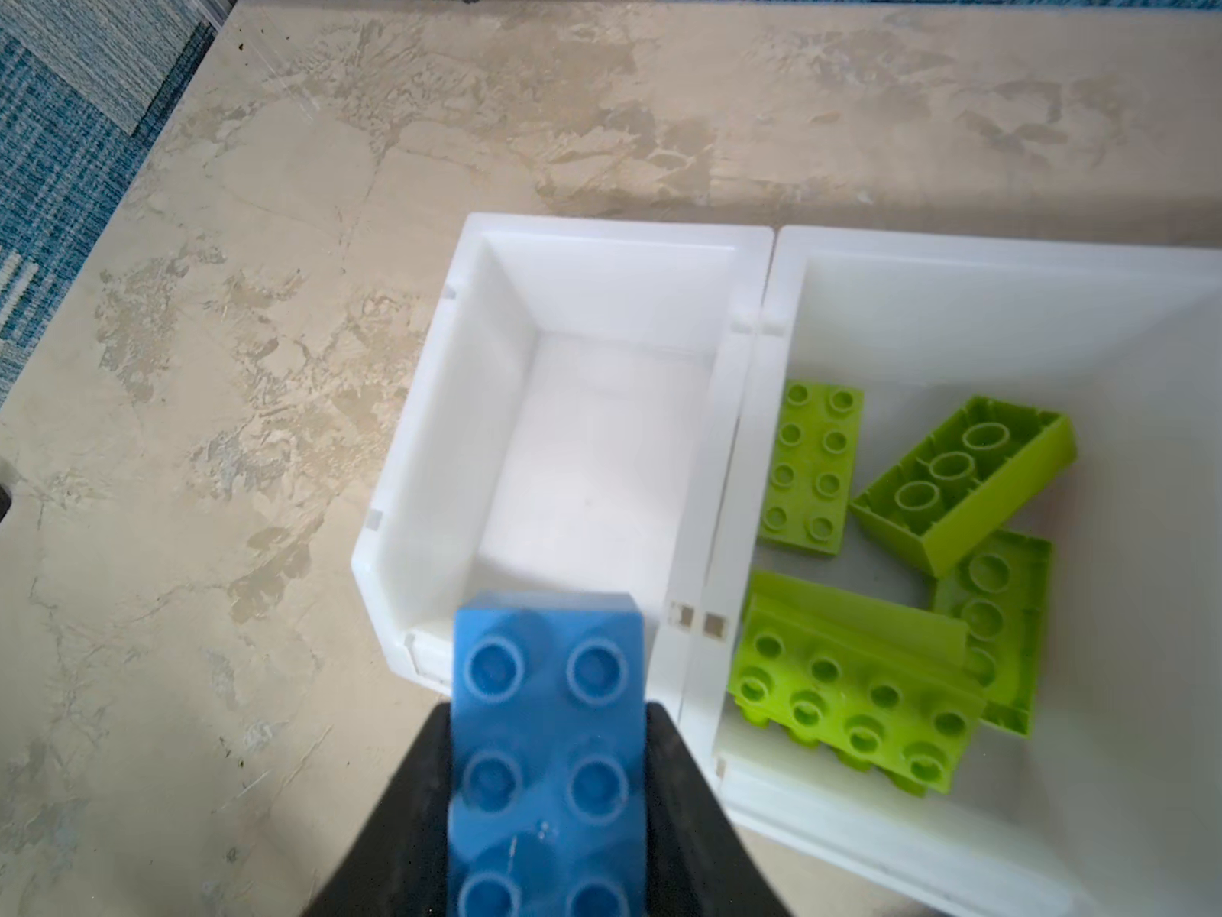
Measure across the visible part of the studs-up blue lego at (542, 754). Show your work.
Physical size ~ 3.0 cm
Opposite edges: (454, 754), (644, 754)
Size in pixels = 644 - 454 = 190 px
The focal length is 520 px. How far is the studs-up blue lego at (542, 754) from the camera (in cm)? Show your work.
Distance = focal length * physical size / size in pixels = 520 * 3.0 / 190 = 8.2 cm
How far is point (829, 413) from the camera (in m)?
0.205
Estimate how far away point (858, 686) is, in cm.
15.5
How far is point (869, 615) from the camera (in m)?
0.166
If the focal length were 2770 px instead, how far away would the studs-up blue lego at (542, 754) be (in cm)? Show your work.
Distance = focal length * physical size / size in pixels = 2770 * 3.0 / 190 = 43.7 cm
